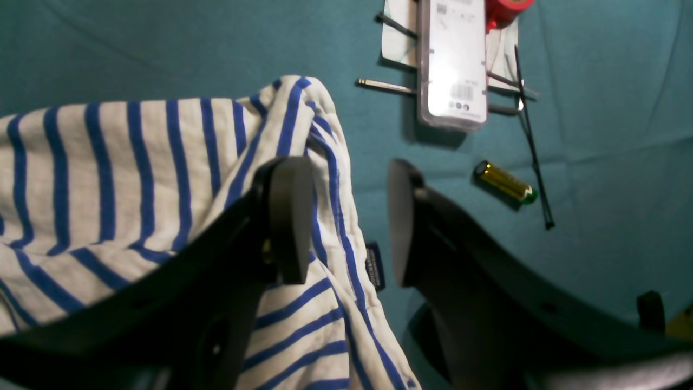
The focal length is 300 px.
I'd like to know the distance between the spot at (x=350, y=317) and the spot at (x=545, y=163). [m] Answer: around 0.203 meters
I want to know how far the spot at (x=545, y=163) is from the camera. [m] Answer: around 0.246 meters
Tell me the distance from the viewpoint to the spot at (x=78, y=223). [m] Answer: around 0.150 meters
Is the spot at (x=451, y=95) more distant from the camera than 0.42 meters? (yes/no) Answer: no
Quick one: the spot at (x=280, y=115) nearer the lens than the spot at (x=372, y=222)? (yes/no) Answer: yes
